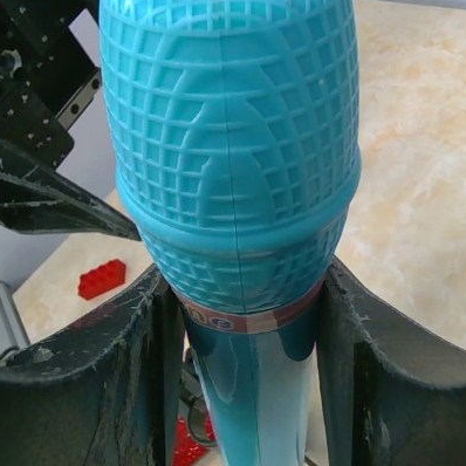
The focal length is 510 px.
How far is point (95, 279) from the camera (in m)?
0.664
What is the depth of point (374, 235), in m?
0.514
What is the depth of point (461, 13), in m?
0.655
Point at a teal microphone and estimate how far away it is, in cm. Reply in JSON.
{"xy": [230, 53], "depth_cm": 6.6}
